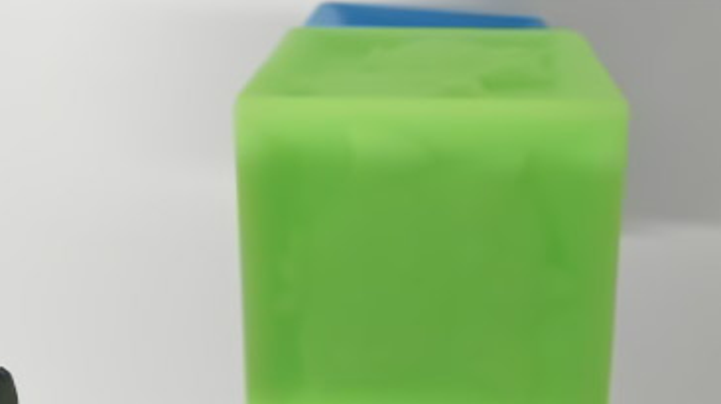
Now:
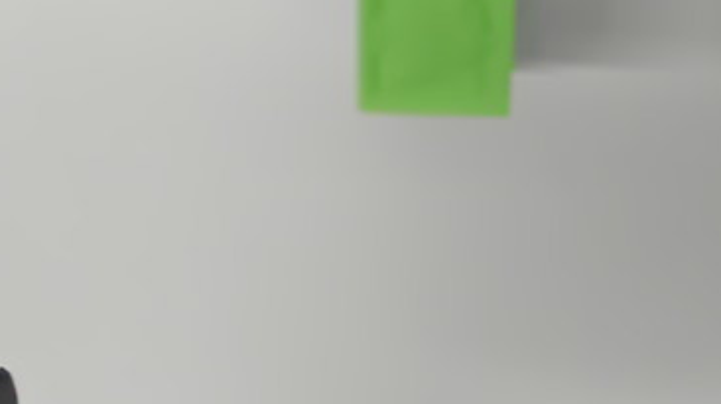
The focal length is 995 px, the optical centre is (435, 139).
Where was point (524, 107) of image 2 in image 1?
hidden
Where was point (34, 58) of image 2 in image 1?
out of view
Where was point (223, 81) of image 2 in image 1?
[53, 253]
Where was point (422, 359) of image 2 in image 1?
out of view
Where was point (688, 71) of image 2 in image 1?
out of view
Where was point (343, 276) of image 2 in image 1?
out of view
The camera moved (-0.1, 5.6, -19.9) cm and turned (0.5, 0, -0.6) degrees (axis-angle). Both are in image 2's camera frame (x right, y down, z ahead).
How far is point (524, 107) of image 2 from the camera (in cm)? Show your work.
Same point in image 1: hidden, so can't triangulate
Estimated depth ~ 45.4 cm
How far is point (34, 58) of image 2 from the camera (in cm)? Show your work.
Same point in image 1: out of view, so can't triangulate
Estimated depth ~ 44.9 cm
